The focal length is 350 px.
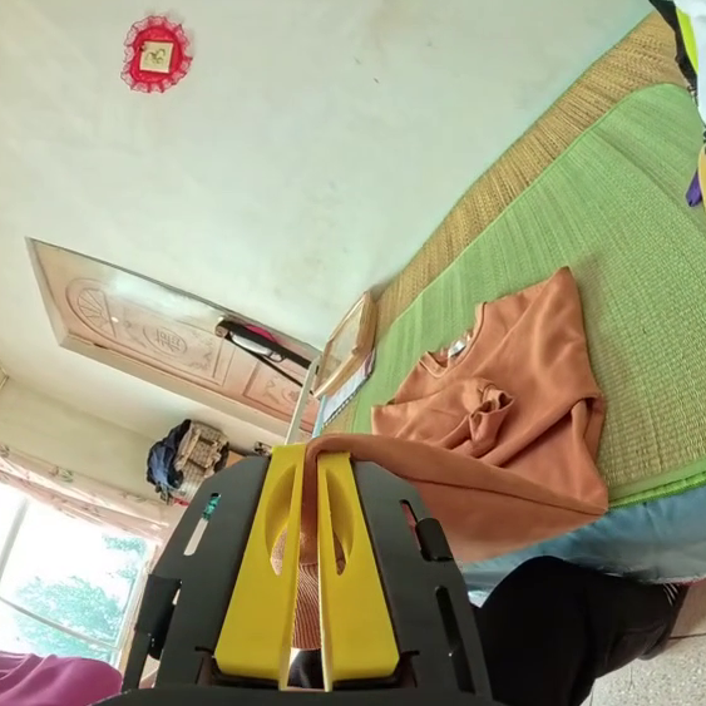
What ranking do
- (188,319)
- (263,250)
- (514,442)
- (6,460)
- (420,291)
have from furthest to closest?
(6,460)
(188,319)
(263,250)
(420,291)
(514,442)

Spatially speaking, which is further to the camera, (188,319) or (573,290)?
(188,319)

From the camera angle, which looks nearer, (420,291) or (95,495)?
(420,291)

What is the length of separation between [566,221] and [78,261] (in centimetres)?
218.1

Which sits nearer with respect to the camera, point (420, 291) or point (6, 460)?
point (420, 291)

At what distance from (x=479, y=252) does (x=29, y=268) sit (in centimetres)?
239.6

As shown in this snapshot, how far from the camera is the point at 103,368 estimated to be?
2375mm

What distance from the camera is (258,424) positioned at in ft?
8.81

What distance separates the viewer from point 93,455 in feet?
9.25

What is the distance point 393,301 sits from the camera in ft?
4.48

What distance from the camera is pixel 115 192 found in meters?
1.28

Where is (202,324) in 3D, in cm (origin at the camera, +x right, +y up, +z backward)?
(-85.5, 19.9, -193.8)

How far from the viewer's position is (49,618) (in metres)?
1.94

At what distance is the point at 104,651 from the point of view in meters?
2.06

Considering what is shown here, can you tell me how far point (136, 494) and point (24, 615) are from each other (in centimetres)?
195.7

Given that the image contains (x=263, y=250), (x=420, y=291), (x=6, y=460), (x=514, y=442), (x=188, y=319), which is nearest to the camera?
(x=514, y=442)

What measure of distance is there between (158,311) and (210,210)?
846 mm

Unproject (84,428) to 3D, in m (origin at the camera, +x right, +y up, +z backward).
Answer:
(-2.775, -0.612, -2.908)

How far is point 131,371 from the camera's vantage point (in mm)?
2377

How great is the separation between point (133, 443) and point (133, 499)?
612mm

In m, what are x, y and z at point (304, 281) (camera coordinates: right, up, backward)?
(-0.212, 0.326, -1.588)

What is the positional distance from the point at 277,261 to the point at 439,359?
93.8cm

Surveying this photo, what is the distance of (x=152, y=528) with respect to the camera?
272.2cm
